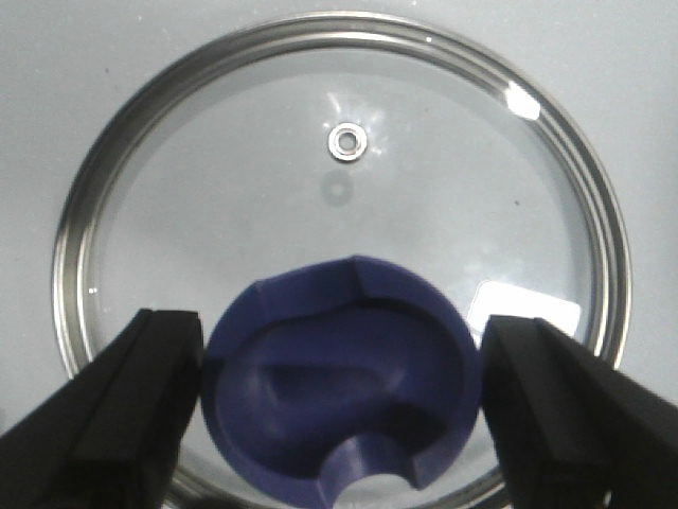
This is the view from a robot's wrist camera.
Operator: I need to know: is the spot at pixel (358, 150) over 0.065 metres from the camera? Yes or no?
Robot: yes
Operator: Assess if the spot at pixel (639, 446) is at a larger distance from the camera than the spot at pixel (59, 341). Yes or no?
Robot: no
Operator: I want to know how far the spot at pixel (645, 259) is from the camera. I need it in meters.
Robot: 0.168
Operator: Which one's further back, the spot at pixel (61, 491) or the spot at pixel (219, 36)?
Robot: spot at pixel (219, 36)
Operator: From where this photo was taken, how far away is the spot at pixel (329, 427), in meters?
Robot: 0.120
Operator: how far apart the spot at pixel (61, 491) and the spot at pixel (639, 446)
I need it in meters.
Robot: 0.075
